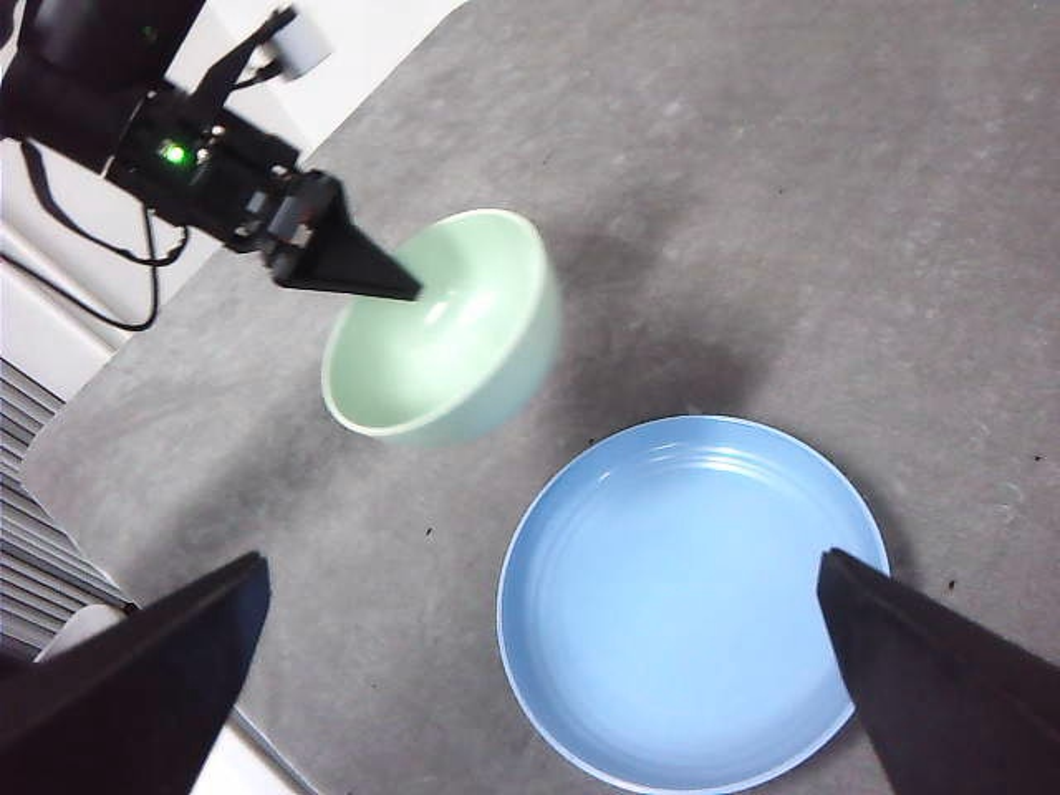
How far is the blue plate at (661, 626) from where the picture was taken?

386 mm

